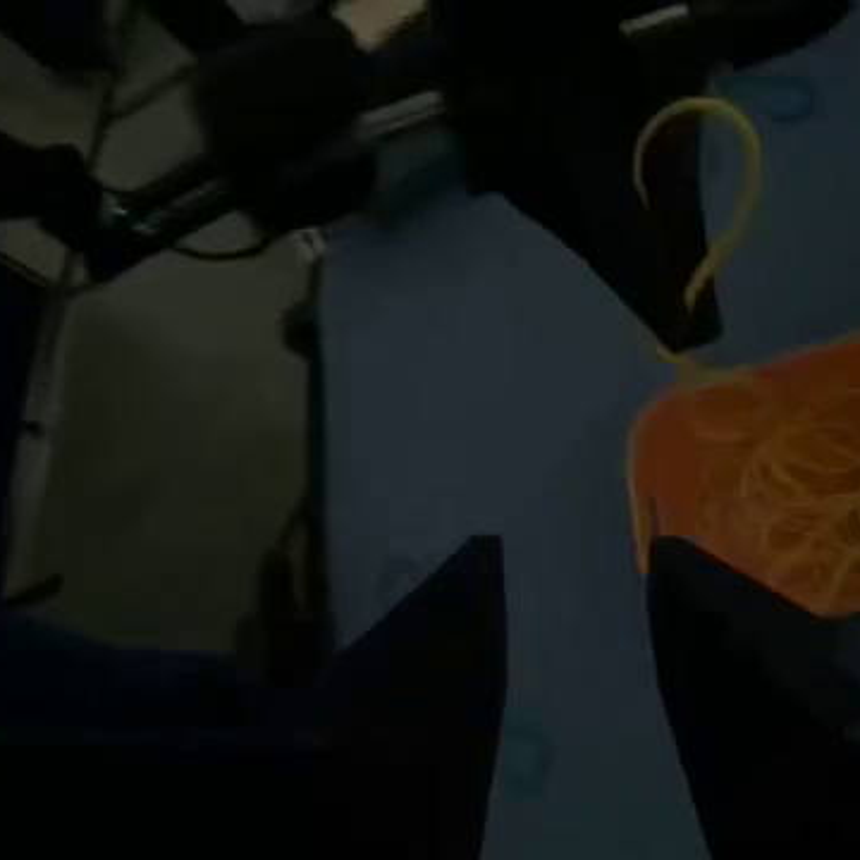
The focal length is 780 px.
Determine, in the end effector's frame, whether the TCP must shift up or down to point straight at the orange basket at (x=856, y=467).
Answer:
down
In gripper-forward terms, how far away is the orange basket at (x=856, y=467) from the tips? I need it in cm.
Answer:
about 21.1 centimetres
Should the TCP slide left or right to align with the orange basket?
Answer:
right
